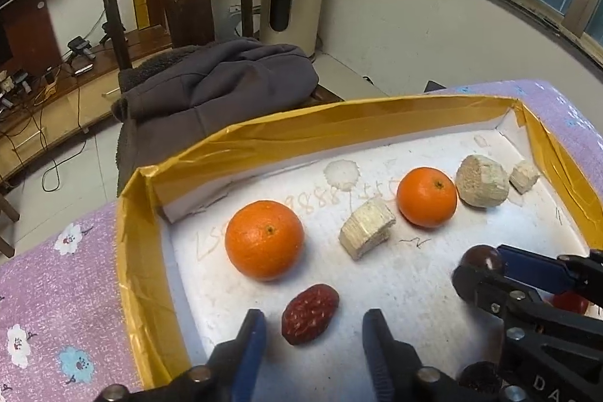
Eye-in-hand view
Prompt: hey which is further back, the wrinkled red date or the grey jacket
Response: the grey jacket

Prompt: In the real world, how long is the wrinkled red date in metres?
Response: 0.030 m

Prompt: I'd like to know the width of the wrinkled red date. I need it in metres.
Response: 0.019 m

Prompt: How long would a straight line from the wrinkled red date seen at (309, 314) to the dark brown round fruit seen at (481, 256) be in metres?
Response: 0.099 m

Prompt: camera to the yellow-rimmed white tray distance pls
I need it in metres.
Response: 0.157 m

